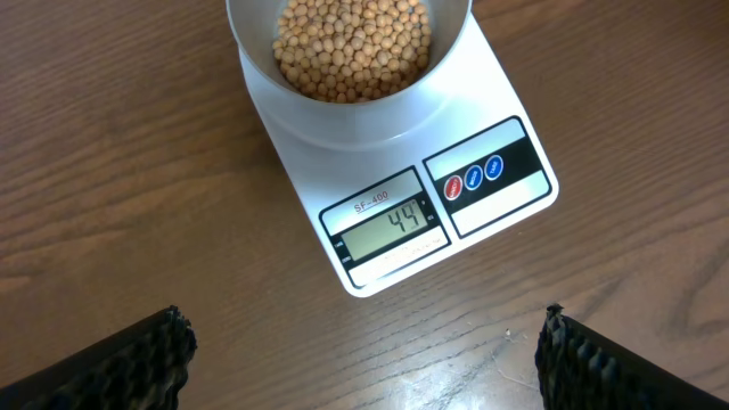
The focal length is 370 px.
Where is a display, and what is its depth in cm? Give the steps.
Position in the image: (401, 221)
Edges: (347, 247), (421, 211)
Apparent size = sqrt((421 - 347)^2 + (247 - 211)^2) = 82 px
Real size: about 5.1 cm
Distance from the camera = focal length * real size / apparent size = 370 * 5.1 / 82 = 23.0 cm
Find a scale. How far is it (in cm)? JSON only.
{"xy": [408, 197], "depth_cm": 23.2}
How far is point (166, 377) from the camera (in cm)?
9.0
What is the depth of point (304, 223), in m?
0.25
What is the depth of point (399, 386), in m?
0.24
